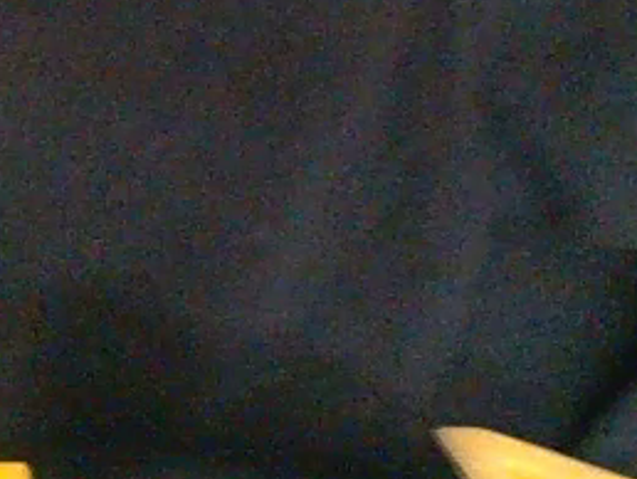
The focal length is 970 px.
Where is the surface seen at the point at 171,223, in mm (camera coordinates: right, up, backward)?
(-18, 2, -121)

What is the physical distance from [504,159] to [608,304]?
0.127 ft

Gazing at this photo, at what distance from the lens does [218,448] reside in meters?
0.13

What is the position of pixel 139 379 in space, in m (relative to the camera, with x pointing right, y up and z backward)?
(-0.023, -0.018, -0.125)

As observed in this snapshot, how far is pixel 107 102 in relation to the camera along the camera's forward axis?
0.11 metres

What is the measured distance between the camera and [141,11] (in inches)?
4.39

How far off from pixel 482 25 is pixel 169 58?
0.05 metres

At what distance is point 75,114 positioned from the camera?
0.364 feet

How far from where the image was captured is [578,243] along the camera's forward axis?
0.16 metres

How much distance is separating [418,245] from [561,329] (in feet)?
0.12

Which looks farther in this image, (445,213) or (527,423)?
(527,423)

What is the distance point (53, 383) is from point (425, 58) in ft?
0.22

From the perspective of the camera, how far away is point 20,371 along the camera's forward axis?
117 millimetres

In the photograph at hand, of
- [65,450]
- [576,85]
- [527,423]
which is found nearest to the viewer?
[65,450]

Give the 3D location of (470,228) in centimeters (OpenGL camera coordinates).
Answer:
(2.2, 0.2, -14.9)

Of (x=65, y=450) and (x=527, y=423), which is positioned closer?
(x=65, y=450)

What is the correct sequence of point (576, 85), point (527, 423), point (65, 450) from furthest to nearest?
point (527, 423) > point (576, 85) > point (65, 450)

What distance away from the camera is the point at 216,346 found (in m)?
0.13

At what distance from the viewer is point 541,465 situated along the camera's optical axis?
0.09 meters

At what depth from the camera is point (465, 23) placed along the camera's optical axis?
138 mm

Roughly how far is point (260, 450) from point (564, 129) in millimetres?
64
